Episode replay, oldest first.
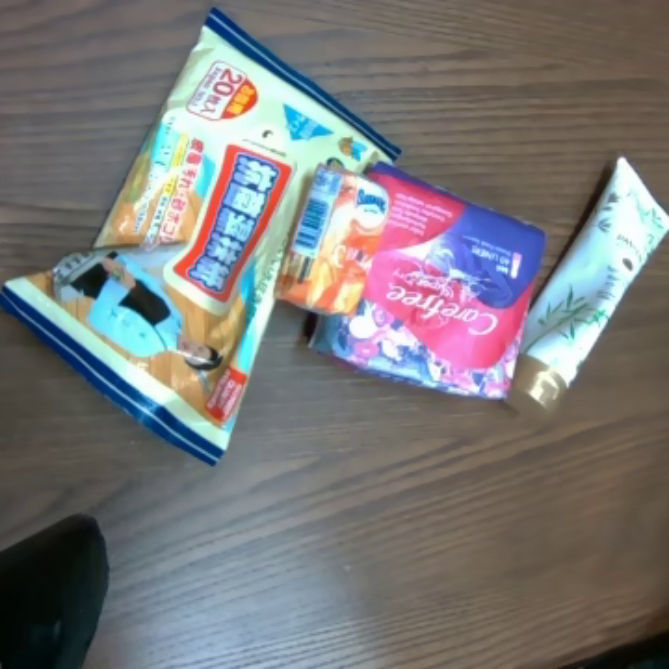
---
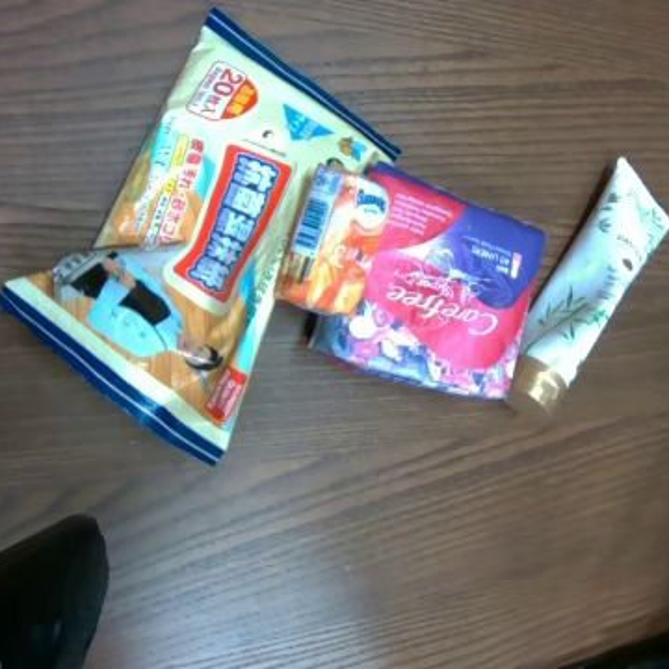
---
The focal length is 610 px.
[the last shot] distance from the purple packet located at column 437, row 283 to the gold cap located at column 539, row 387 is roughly 110 millimetres
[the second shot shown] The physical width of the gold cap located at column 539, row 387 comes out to 35 millimetres.
